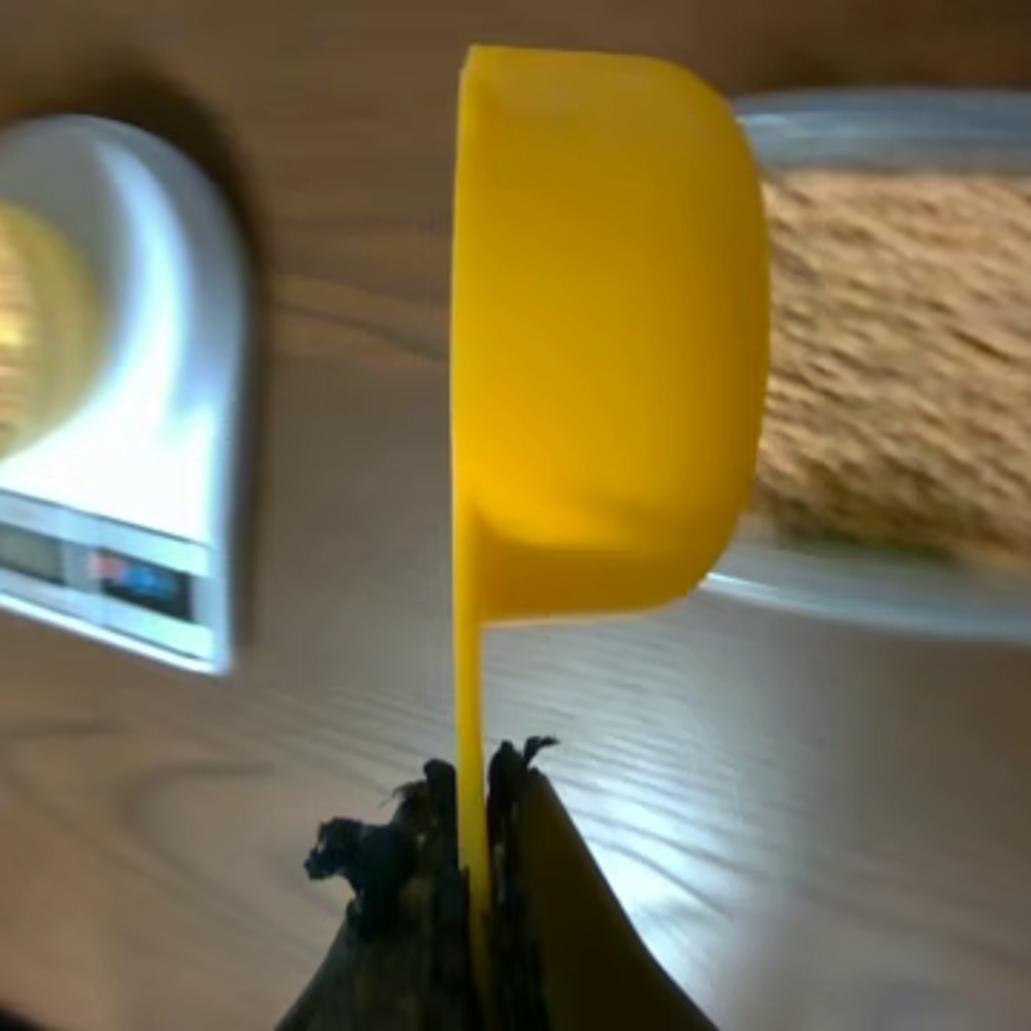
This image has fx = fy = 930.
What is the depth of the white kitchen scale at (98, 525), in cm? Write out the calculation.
Real size ≈ 22.0 cm
Opposite edges: (94, 636), (110, 121)
Size in pixels = sqrt((110 - 94)^2 + (636 - 121)^2) = 515 px
Depth = focal length * real size / size in pixels = 930 * 22.0 / 515 = 39.7 cm
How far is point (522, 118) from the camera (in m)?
0.086
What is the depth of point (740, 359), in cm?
8.7
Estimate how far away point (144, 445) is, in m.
0.371
